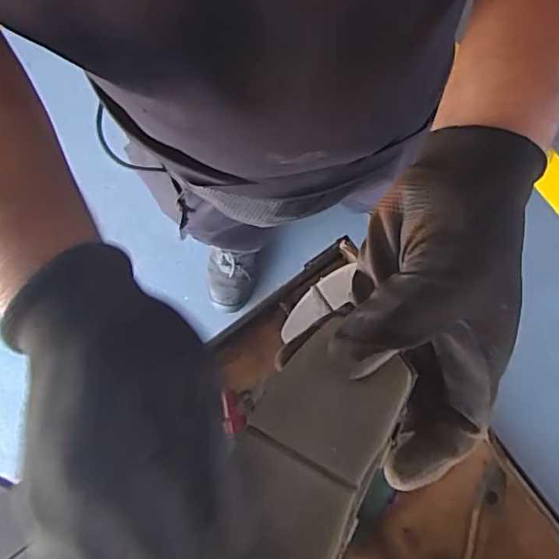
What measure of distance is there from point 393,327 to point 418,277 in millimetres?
23

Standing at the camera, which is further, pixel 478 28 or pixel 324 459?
pixel 478 28

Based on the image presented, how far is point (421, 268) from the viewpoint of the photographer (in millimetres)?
224

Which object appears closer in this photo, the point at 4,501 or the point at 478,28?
the point at 478,28

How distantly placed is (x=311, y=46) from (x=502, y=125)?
10.4 centimetres

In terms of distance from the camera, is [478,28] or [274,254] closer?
[478,28]

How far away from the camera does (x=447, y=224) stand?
224 millimetres

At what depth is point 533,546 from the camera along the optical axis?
0.486 m

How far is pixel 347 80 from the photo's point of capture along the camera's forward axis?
0.998ft

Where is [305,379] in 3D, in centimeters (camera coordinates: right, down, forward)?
(1.2, 4.2, 24.6)

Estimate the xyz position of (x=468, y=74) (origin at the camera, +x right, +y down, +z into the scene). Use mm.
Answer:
(97, -106, 268)

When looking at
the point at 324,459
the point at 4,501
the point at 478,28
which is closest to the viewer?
the point at 324,459

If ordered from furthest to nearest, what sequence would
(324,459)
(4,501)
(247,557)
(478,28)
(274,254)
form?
1. (274,254)
2. (4,501)
3. (478,28)
4. (324,459)
5. (247,557)

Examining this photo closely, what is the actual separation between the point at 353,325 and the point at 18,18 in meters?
0.198

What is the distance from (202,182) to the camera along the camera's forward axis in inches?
21.58

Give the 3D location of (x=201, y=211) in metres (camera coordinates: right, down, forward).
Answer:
(-0.091, -0.084, 0.672)

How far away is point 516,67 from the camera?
0.250m

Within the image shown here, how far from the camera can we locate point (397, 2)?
0.251 meters

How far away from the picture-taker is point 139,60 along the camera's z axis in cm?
26.7

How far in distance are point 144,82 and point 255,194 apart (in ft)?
0.824

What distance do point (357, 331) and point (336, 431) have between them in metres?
0.043

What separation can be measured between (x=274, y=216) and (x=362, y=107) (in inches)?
8.85

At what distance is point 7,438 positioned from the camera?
1.445 meters
